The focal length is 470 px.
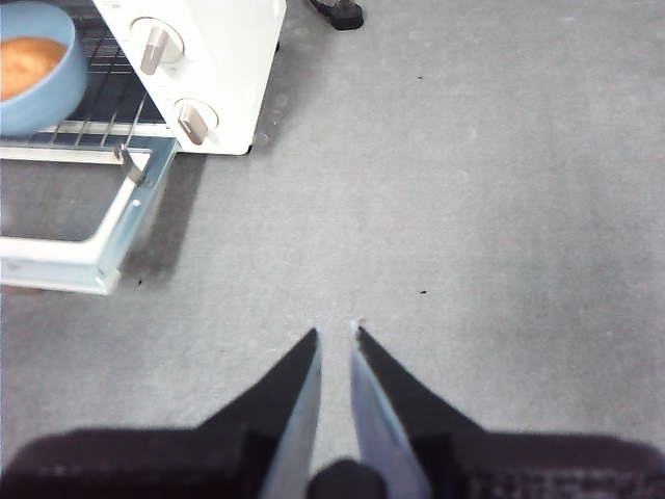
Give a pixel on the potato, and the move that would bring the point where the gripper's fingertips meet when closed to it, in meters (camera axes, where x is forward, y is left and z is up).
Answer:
(26, 62), offset (0.244, 0.254, 0.175)

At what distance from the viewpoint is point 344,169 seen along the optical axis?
45.3 centimetres

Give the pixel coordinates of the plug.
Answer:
(335, 12)

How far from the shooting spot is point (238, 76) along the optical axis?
1.289ft

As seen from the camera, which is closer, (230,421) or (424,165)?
(230,421)

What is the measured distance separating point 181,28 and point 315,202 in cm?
18.1

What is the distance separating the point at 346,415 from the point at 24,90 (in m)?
0.352

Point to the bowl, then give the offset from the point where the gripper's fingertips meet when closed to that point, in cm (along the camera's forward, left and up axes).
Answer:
(64, 96), offset (25.0, 22.5, 15.0)

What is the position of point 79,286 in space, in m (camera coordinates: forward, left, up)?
(0.355, 0.197, -0.029)

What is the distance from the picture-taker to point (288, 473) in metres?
0.085

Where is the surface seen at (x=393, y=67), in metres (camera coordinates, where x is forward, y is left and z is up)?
(0.510, -0.057, 0.197)

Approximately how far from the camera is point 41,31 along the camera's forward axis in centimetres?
39.1

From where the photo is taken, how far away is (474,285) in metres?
0.387

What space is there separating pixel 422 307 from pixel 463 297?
0.035 m

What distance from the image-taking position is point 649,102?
0.457 meters

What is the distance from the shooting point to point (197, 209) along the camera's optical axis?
17.55 inches

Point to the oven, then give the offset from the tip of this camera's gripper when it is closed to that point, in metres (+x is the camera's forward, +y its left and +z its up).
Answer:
[223,62], offset (0.228, 0.090, 0.168)

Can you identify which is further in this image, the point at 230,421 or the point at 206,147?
the point at 206,147

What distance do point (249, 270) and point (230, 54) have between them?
0.583 ft

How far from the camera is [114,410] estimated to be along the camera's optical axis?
36.7cm

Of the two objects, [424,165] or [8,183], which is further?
[8,183]
